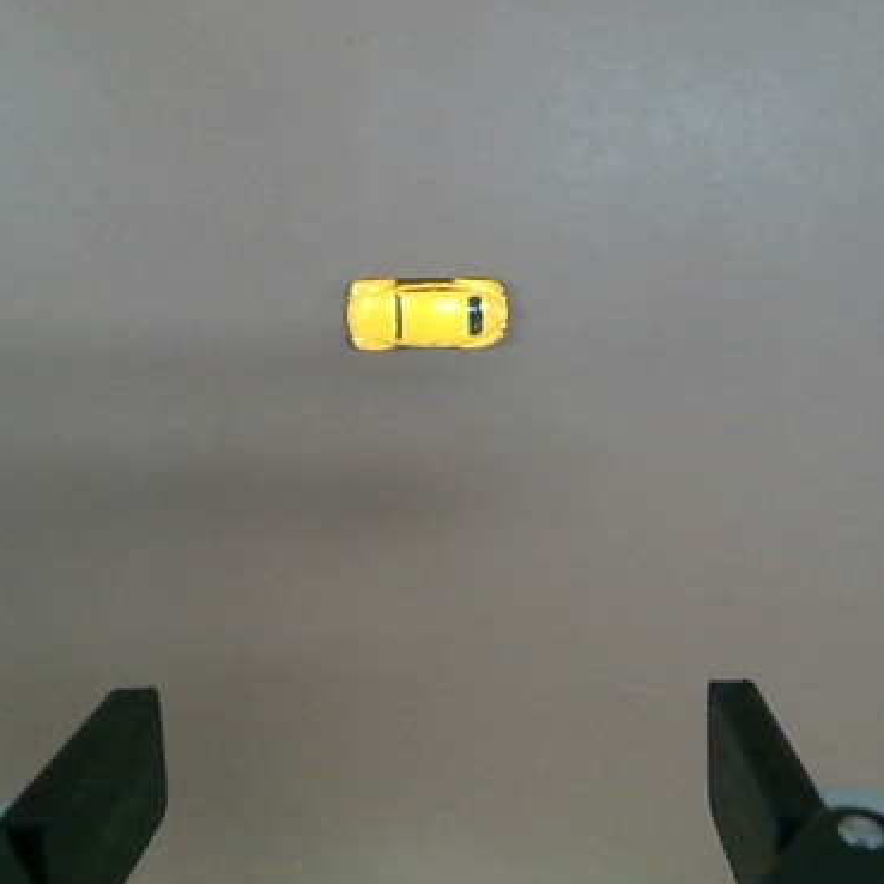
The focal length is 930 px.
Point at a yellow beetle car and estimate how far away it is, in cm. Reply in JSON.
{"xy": [437, 310], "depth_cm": 59.0}
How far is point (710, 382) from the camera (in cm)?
63.0
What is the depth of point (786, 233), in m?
0.61
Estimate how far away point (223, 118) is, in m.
0.61
